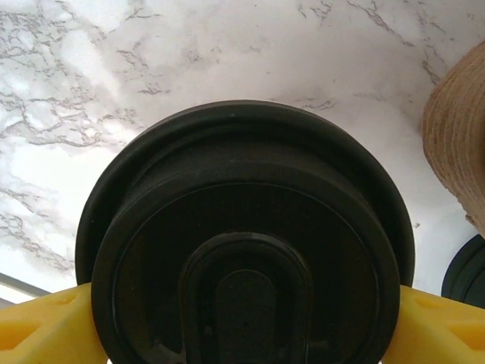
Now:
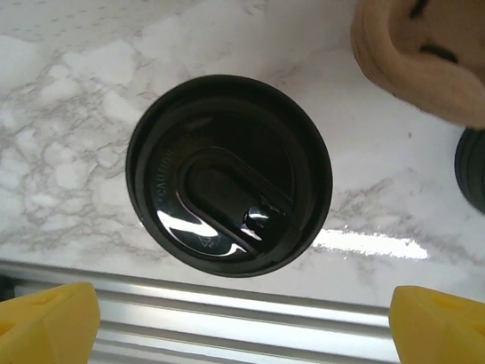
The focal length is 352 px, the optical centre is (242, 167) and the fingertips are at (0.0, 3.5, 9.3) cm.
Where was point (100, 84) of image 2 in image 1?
[68, 14]
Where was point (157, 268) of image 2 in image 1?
[61, 280]
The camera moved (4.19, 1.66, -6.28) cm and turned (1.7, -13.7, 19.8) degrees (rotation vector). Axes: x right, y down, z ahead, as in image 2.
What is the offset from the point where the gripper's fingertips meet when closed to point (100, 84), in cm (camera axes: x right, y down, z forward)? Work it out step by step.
In image 1: (68, 14)
Lens distortion: small
With the camera's turn undone = (68, 14) rotated by (-1.7, 13.7, -19.8) degrees = (129, 87)
Parallax in x = 129 - 100 = 29 px
Pixels from centre = 129 - 242 = -113 px
Depth = (focal length × move right - pixels from centre × move ahead) / parallax = (352 × 4.19 - (-113) × (-6.28)) / 29 = (1474.88 - 709.64) / 29 = 765.24 / 29 = 26.4 cm
Right of the camera = (x - centre x) × depth / focal length = (100 - 242) × 26.4 / 352 = -10.6 cm
Down from the camera = (y - centre y) × depth / focal length = (84 - 167) × 26.4 / 352 = -6.2 cm
Offset = (right, down, depth) - fingertips = (-10.6, -6.2, 26.4) - (0.0, 3.5, 9.3) = (-10.6, -9.7, 17.1) cm
Would closing now pinch that exact spot? no
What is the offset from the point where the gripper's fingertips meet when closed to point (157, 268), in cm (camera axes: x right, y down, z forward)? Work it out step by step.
In image 1: (61, 280)
Lens distortion: small
With the camera's turn undone = (61, 280) rotated by (-1.7, 13.7, -19.8) degrees = (200, 320)
Parallax in y = 320 - 268 = 52 px
Pixels from centre = 320 - 167 = 153 px
Depth = (focal length × move down - pixels from centre × move ahead) / parallax = (352 × 1.66 - 153 × (-6.28)) / 52 = (584.32 - (-960.84)) / 52 = 1545.16 / 52 = 29.7 cm
Right of the camera = (x - centre x) × depth / focal length = (157 - 242) × 29.7 / 352 = -7.2 cm
Down from the camera = (y - centre y) × depth / focal length = (268 - 167) × 29.7 / 352 = 8.5 cm
Offset = (right, down, depth) - fingertips = (-7.2, 8.5, 29.7) - (0.0, 3.5, 9.3) = (-7.2, 5.0, 20.4) cm
Would closing now pinch that exact spot? no
